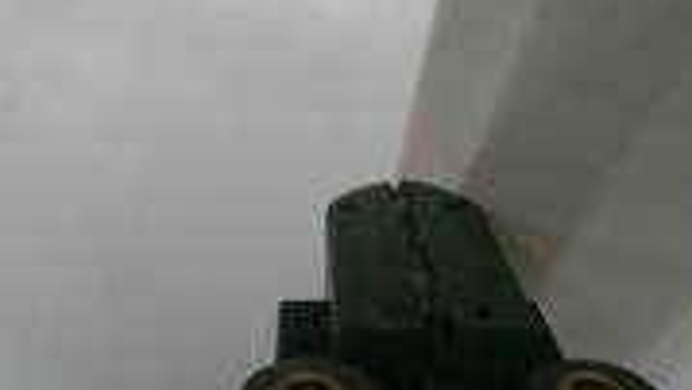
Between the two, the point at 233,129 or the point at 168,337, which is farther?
the point at 233,129

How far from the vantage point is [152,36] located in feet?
0.59

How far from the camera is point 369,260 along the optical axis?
91 mm

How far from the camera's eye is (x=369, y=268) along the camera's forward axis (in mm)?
89

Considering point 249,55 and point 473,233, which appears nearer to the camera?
point 473,233

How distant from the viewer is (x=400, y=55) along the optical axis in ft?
0.59

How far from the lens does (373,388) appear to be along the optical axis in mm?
72

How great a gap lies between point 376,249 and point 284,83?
0.09 metres

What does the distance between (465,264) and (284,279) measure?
0.219ft

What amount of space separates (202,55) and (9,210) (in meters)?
0.05

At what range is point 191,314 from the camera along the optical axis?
0.15m

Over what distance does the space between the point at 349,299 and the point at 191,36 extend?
0.11 meters

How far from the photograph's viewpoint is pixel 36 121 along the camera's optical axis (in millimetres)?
165

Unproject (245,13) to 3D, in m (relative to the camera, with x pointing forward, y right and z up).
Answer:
(0.183, -0.022, 0.040)

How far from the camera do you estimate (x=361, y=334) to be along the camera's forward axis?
0.258 feet

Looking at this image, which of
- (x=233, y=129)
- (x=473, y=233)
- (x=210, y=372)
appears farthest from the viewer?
(x=233, y=129)

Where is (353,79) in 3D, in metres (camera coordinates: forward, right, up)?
(0.176, 0.001, 0.024)

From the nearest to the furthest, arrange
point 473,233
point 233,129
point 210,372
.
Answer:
point 473,233, point 210,372, point 233,129

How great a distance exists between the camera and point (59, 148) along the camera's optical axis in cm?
16.3

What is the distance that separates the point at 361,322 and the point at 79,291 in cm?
8.4

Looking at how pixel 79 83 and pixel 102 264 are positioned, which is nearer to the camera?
pixel 102 264

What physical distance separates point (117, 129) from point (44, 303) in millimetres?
39

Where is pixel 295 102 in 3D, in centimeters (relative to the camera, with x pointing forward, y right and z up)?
(17.2, -1.0, 1.9)
